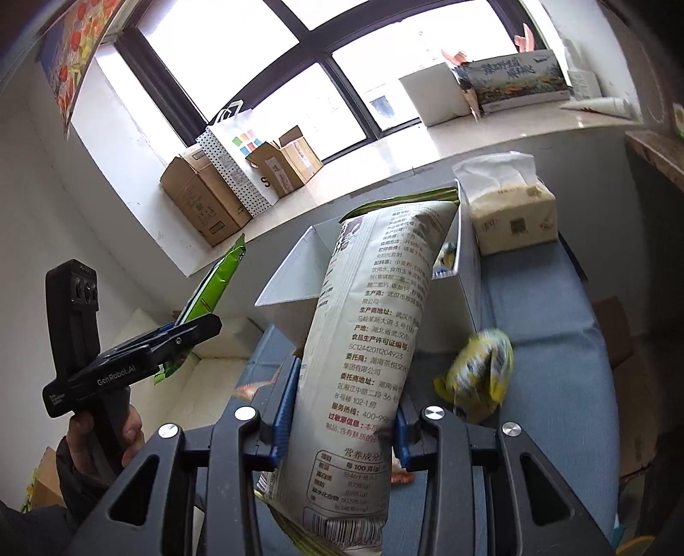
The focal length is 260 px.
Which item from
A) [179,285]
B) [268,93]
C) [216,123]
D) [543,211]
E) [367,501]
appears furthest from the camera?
[179,285]

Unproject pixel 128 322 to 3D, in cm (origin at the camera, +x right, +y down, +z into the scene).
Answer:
(-108.0, 13.4, 104.0)

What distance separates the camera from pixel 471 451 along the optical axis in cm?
6.2

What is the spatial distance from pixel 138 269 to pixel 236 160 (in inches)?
30.24

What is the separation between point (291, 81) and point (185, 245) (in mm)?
802

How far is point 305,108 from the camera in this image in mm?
872

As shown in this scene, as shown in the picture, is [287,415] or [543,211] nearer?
[287,415]

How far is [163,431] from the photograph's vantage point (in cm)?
6.1

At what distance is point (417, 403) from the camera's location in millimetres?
83

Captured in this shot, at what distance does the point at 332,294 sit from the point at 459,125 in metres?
0.67

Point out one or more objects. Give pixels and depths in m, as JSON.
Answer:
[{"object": "tall cream bag", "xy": [368, 350], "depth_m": 0.086}]

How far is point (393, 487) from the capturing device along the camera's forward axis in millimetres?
206

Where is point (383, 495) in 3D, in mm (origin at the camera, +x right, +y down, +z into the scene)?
(16, 70, 72)

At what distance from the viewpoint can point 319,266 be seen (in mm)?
500

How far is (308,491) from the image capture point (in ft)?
0.23

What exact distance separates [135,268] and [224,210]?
25.63 inches

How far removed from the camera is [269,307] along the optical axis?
0.36m

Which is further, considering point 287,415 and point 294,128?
point 294,128
